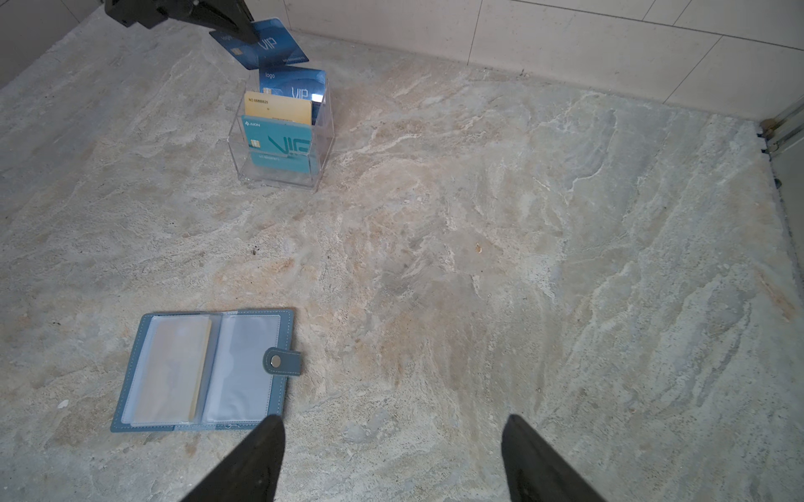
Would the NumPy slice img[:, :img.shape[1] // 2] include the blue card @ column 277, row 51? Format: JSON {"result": "yes"}
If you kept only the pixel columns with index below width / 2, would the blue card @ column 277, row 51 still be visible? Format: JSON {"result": "yes"}
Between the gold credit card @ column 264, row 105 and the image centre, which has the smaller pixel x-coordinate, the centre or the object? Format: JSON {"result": "the object"}
